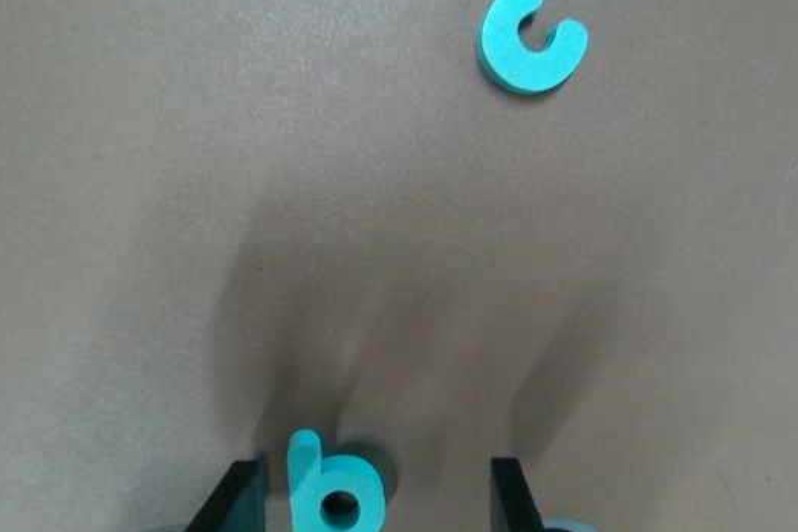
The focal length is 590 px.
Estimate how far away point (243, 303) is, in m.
0.151
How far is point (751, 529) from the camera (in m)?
0.178
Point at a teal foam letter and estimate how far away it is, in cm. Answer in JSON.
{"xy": [315, 477], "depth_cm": 15.2}
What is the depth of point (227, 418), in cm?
15.6
